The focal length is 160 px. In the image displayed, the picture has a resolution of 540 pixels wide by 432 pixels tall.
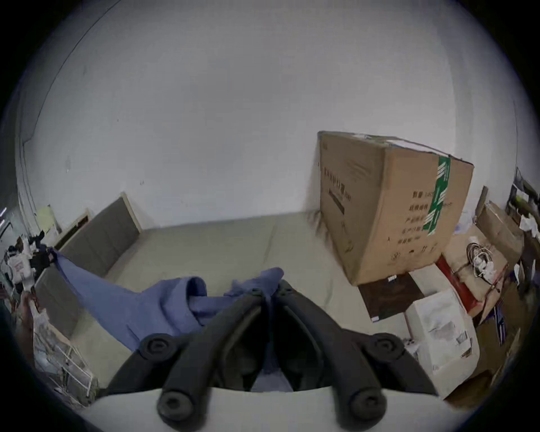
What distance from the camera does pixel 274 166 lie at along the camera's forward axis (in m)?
0.91

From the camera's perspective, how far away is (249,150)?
0.86 metres

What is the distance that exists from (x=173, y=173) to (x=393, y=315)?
1.34m

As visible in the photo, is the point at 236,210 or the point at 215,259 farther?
the point at 236,210

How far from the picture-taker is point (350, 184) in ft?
1.69

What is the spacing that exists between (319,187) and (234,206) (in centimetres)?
56.8

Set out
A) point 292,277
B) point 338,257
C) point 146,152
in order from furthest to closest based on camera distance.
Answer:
point 146,152, point 338,257, point 292,277

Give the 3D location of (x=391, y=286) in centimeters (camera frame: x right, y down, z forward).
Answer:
(48.0, 27.7, 47.1)

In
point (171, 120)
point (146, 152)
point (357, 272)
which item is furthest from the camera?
point (146, 152)

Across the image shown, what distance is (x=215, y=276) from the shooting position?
0.65 metres

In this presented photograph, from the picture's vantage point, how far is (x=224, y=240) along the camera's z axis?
87.4cm

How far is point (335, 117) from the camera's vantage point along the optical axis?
29.41 inches

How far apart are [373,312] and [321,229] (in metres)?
0.52

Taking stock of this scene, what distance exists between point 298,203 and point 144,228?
1.33 m

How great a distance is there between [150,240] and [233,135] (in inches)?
37.35

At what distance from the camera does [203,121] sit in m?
0.76

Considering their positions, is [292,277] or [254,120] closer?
[292,277]

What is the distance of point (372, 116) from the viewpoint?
71.9 centimetres

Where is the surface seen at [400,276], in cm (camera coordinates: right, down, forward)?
(55.1, 25.5, 49.2)

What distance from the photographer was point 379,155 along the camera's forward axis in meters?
0.31

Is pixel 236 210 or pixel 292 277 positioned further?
pixel 236 210

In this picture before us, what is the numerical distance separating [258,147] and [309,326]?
2.975ft

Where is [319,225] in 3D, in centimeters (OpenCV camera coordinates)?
(28.5, 5.4, 88.6)
